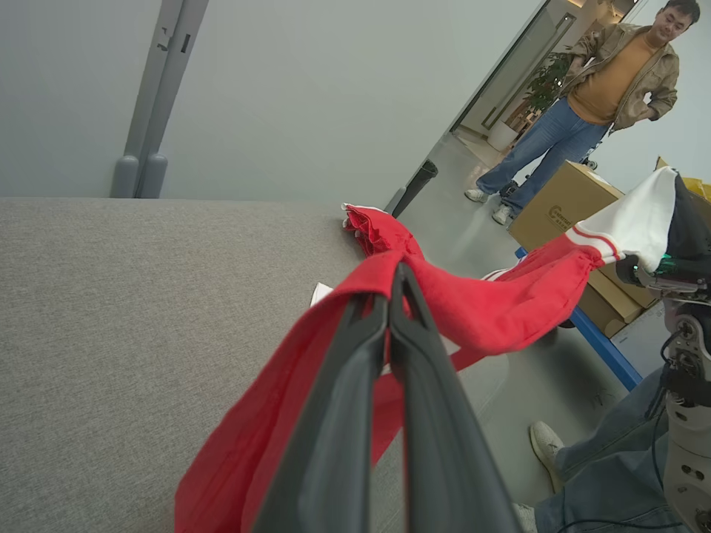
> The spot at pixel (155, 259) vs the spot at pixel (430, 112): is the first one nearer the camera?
yes
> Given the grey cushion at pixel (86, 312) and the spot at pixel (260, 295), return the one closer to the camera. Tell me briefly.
I'd say the grey cushion at pixel (86, 312).
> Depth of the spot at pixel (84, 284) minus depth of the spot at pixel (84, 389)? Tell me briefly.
Roughly 5.9 centimeters farther from the camera.
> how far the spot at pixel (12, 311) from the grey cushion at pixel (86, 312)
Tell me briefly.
Looks like 5.1 centimeters.
